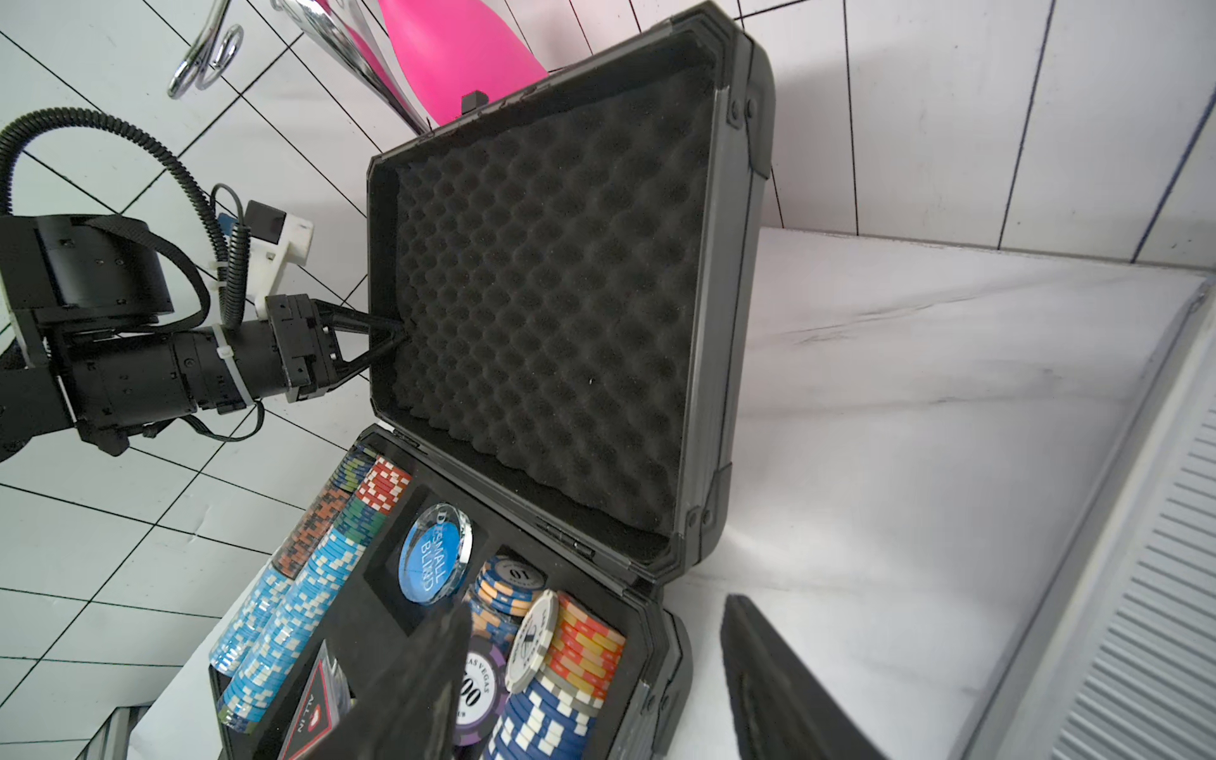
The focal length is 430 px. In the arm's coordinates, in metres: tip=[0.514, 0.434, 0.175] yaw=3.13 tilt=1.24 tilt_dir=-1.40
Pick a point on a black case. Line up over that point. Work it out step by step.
Black case: pixel (605, 560)
Spot straight below the gripper: (744, 708)
Offset right in the picture: about -0.041 m
Offset up in the picture: about 0.049 m
Picture right, in the arm's axes = (cos(yaw), sin(yaw)) = (cos(3.13), sin(3.13)) = (-1.000, 0.012)
Picture up, in the arm's axes = (-sin(yaw), cos(yaw)) = (-0.012, -1.000)
Move = offset right * picture right + offset up * picture up = -0.041 * (-1.000, 0.012) + 0.049 * (-0.012, -1.000) = (0.040, -0.049) m
Goal = tip + move = (0.514, 0.434) + (0.040, -0.049) = (0.554, 0.385) m
Length of the move = sqrt(0.040^2 + (-0.049)^2) = 0.063 m
Lined up before the move (within 0.02 m)? 0.063 >= 0.02, so no
